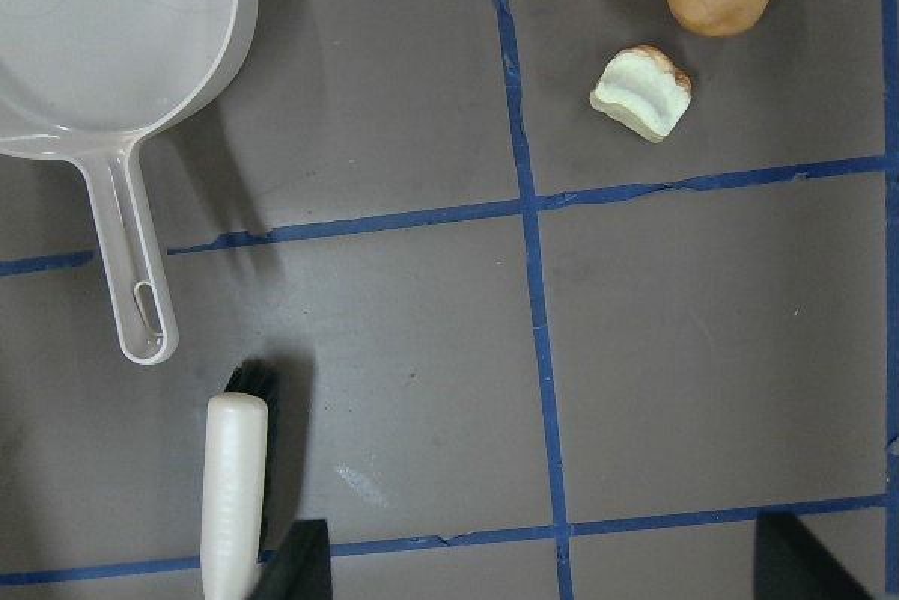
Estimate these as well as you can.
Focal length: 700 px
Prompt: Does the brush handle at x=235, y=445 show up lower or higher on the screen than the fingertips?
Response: higher

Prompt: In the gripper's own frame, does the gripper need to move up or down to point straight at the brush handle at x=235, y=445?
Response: down

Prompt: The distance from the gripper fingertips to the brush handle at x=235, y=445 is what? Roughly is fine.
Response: 33 cm

